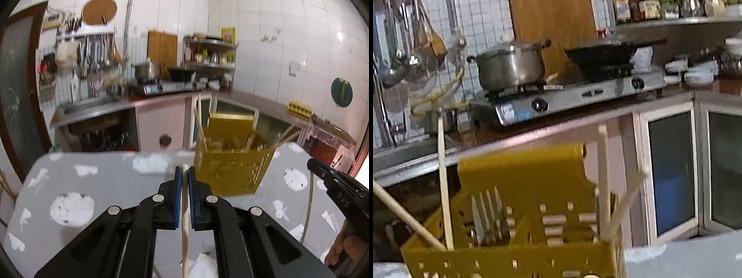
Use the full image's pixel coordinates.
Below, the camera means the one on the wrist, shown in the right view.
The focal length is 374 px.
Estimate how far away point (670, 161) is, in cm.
147.7
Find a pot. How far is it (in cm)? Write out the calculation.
Pixel: (508, 65)
Edge pixels: (478, 76), (542, 61)
Size in the image = sqrt((542 - 478)**2 + (76 - 61)**2) = 66 px
Actual size ~ 23.3 cm
Distance from the camera = focal length * actual size / size in the image = 374 * 23.3 / 66 = 132.0 cm
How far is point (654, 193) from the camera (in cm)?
148.0
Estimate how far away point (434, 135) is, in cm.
135.9
